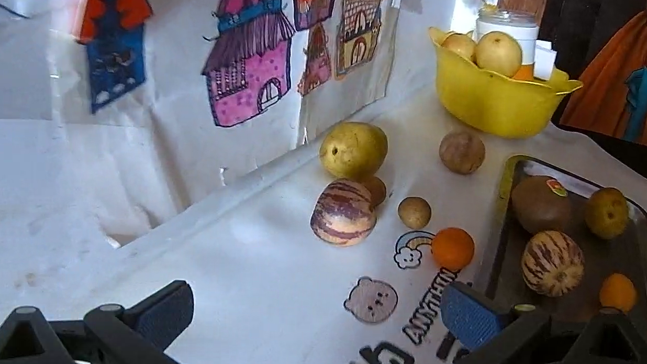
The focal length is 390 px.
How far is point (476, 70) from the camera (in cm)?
40.5
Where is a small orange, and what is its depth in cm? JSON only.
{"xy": [451, 246], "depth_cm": 27.2}
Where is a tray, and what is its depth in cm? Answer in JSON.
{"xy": [632, 253], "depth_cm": 30.9}
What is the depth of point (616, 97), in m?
0.732
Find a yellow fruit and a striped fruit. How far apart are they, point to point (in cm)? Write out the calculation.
Yellow fruit: at (353, 152), depth ≈ 32.8 cm
Striped fruit: at (553, 258), depth ≈ 24.1 cm
Offset in the image plane ≈ 16.3 cm
Depth offset = 32.8 − 24.1 = 8.7 cm
Straight-line distance = √(offset in the image plane² + depth offset²) = √(16.3² + 8.7²) = 18.5 cm
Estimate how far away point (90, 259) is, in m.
0.214
